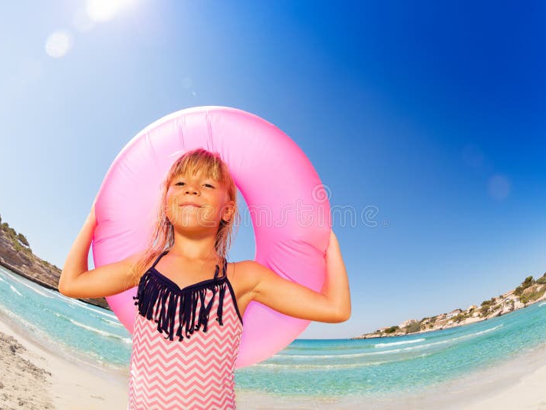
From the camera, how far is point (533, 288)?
3851cm

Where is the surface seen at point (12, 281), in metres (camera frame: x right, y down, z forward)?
(-16.26, 4.76, 23.44)

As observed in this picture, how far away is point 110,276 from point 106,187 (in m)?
0.49

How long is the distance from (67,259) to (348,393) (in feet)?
40.1

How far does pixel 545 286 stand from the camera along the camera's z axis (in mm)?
36886

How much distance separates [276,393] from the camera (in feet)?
34.8

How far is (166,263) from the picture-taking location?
4.35 feet

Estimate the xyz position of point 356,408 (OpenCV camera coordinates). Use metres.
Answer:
(2.21, 5.40, 9.94)

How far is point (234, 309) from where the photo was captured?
126 cm

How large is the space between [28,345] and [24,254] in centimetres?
2966

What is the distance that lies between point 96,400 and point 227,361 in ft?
23.2

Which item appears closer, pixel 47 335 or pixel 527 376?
pixel 527 376

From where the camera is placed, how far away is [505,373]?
37.3 feet

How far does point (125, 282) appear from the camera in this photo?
55.2 inches

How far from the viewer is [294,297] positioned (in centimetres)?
136

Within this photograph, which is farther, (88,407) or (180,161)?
(88,407)

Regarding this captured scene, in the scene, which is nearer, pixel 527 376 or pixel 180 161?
pixel 180 161

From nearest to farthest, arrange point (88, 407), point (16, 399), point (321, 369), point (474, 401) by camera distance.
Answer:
point (16, 399), point (88, 407), point (474, 401), point (321, 369)

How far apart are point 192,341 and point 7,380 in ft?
21.9

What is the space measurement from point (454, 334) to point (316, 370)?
16.5 meters

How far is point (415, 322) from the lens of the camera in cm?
4153

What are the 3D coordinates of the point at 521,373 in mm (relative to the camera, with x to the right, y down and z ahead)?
(7067, 4779, 10635)

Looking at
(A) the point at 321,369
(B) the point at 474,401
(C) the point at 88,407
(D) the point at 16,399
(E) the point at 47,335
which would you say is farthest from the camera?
(A) the point at 321,369
